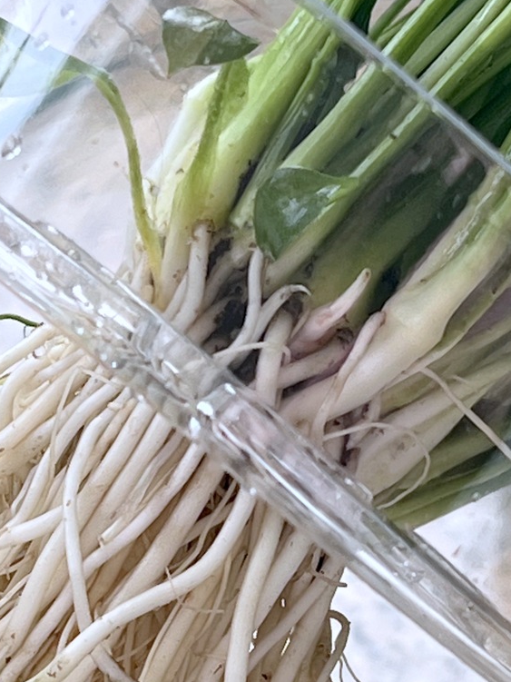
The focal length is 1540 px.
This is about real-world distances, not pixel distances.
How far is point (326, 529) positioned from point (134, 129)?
0.07 metres

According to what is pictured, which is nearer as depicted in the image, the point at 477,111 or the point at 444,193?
the point at 444,193

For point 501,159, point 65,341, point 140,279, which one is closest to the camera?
point 501,159

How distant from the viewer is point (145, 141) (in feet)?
0.82

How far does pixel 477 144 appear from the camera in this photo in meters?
0.21

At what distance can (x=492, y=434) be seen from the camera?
243 mm

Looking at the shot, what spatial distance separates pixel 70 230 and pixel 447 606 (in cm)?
9

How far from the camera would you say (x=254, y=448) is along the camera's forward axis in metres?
0.24

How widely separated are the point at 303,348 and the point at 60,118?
53mm

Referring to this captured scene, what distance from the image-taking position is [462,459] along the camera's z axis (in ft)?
0.85

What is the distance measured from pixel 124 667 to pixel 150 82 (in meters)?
0.12

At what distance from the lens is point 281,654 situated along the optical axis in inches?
11.7

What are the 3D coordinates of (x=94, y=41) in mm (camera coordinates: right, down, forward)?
(-24, -45, 234)

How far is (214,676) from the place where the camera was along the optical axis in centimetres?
29

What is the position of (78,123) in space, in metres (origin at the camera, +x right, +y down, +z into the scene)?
(-0.03, -0.03, 0.25)

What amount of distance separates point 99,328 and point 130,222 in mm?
24

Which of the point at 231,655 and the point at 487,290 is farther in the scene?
the point at 231,655

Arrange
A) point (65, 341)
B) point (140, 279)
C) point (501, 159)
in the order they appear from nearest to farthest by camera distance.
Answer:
point (501, 159) < point (140, 279) < point (65, 341)

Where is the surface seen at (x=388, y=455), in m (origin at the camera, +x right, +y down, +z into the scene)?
(0.02, 0.02, 0.25)

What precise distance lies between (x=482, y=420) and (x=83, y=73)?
0.08 meters

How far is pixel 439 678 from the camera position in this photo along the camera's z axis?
16.4 inches

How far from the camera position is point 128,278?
258 millimetres
